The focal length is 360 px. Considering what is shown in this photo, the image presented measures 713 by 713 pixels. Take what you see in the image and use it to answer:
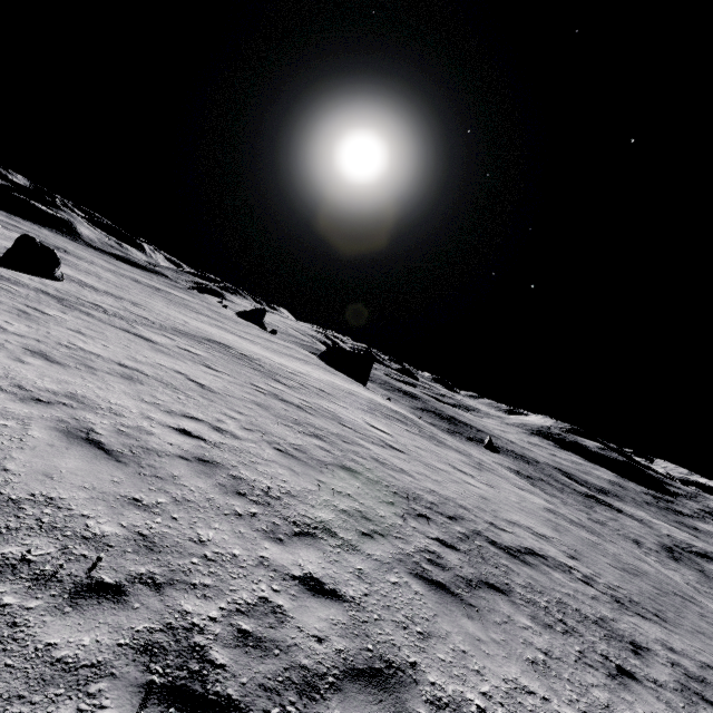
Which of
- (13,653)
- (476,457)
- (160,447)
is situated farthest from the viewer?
(476,457)

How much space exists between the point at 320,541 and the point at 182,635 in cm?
258

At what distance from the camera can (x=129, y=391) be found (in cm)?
793

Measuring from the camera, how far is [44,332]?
9.52 meters

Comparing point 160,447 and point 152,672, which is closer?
point 152,672

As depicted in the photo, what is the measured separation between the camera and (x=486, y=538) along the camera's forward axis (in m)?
9.13

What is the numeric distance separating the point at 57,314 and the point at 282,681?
14218mm

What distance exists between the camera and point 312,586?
4.36 m

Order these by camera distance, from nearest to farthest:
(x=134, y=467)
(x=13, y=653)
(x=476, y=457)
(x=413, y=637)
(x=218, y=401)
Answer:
(x=13, y=653), (x=413, y=637), (x=134, y=467), (x=218, y=401), (x=476, y=457)

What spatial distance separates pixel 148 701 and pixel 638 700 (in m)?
6.91

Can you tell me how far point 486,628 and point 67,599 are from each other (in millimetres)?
5250

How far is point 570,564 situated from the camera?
10.8 m

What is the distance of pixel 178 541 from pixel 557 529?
15.8 meters

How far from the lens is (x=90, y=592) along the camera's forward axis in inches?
120

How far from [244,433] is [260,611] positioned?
517cm

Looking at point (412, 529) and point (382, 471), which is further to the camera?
point (382, 471)

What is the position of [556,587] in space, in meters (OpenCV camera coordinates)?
(4.59, 5.31, 8.19)

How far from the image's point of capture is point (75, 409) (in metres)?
6.00

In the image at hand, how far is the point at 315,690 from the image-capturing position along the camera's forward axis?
311cm

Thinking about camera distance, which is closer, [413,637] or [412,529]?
[413,637]

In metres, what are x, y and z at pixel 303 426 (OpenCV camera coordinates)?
(-1.74, 2.29, 11.70)

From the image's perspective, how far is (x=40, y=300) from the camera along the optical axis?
13828 millimetres

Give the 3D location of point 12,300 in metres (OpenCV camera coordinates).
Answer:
(-11.31, -1.85, 11.73)
